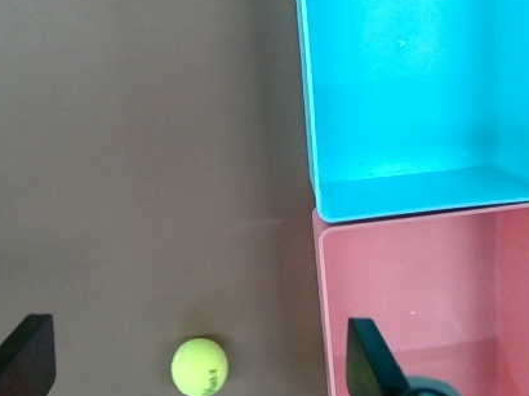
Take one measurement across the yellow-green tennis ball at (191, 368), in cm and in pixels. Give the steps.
Physical size ≈ 6.5 cm
Opposite edges: (172, 368), (227, 368)
Apparent size = 227 - 172 = 55 px
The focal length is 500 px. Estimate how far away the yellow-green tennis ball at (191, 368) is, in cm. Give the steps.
Distance from the camera = focal length * physical size / apparent size = 500 * 6.5 / 55 = 59.1 cm
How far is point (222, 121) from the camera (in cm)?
56.3
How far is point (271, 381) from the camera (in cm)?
63.0
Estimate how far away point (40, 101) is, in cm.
55.6
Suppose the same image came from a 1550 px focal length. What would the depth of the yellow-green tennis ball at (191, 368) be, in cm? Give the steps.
Distance from the camera = focal length * physical size / apparent size = 1550 * 6.5 / 55 = 183.2 cm
